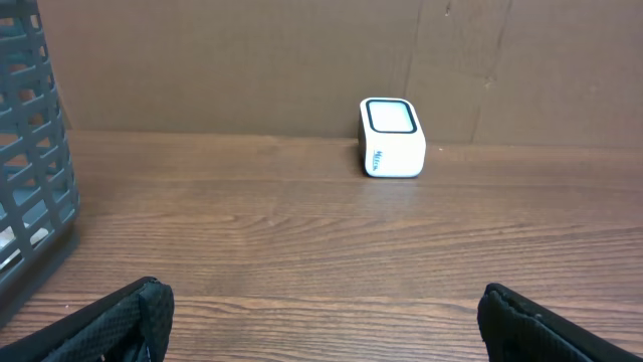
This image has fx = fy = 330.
**Should a hand pushing the white barcode scanner toward the gripper rest on its right side, camera's view?**
yes

**Which sideways direction, right or left, would not bring the gripper nearer to the white barcode scanner as the camera sees it?**
left

